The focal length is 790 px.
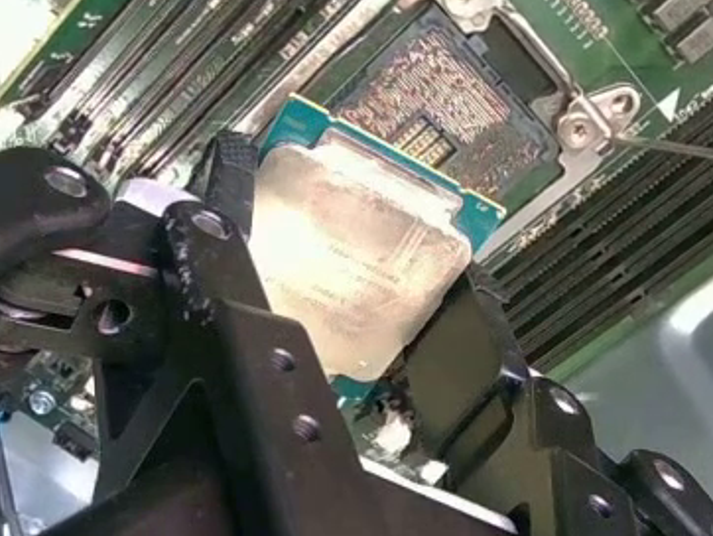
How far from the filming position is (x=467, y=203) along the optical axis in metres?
0.141

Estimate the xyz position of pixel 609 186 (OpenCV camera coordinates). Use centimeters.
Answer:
(6.7, -2.2, 21.5)

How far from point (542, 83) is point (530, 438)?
116 mm

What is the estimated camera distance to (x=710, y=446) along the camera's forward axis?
0.660 feet

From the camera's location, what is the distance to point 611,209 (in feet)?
0.705

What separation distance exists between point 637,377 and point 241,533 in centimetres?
18.6

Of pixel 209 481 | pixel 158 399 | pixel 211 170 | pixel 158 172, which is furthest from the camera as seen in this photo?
pixel 158 172

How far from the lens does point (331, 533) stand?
67 mm

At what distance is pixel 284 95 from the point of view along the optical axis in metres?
0.195

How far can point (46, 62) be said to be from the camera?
0.532 ft

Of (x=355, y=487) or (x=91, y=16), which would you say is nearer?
(x=355, y=487)

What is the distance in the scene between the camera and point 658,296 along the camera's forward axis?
0.234 m

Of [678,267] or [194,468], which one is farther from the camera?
[678,267]

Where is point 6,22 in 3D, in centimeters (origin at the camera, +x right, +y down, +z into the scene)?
(-8.4, -5.9, 18.1)

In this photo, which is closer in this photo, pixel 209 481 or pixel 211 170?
pixel 209 481

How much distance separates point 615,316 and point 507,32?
0.092 m

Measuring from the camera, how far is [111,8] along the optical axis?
171 millimetres

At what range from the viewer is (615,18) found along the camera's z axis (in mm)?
194

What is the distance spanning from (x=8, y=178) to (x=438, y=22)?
0.395ft

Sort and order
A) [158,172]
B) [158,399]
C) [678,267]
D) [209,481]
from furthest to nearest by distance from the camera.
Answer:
[678,267], [158,172], [158,399], [209,481]

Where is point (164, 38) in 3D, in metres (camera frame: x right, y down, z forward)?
(-0.046, -0.055, 0.184)

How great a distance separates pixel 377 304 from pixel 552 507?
6.3 cm

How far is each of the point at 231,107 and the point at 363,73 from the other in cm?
3.4
